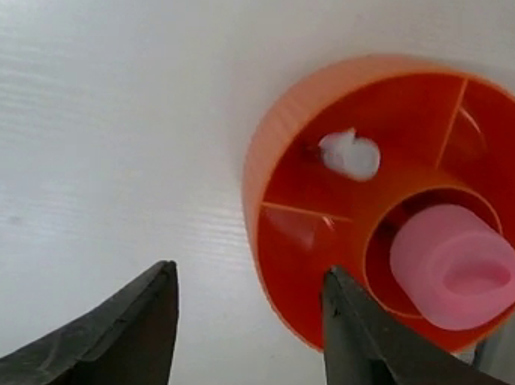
The real-world width of the pink tube seen at (454, 265) is close to 4.0 cm.
Comparing the pink tube seen at (454, 265) and the orange cup seen at (295, 169), the smaller distance from the camera belongs to the pink tube.
